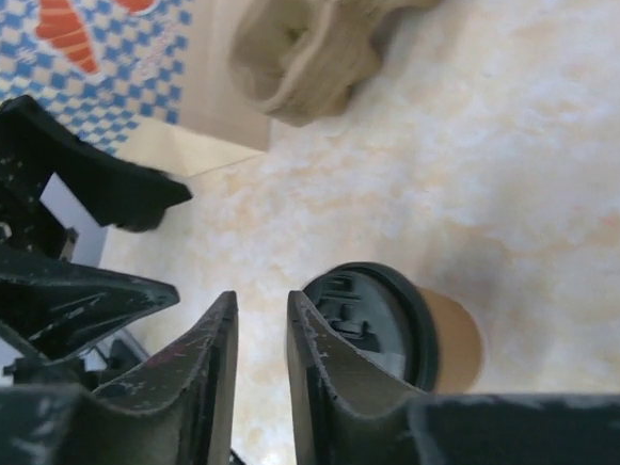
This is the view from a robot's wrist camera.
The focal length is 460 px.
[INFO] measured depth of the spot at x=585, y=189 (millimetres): 261
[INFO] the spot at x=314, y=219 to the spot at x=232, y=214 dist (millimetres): 125
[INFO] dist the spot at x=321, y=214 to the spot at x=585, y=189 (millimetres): 197
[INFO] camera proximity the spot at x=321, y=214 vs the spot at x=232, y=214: spot at x=321, y=214
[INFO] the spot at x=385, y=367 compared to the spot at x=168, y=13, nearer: spot at x=385, y=367
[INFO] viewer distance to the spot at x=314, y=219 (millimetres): 405
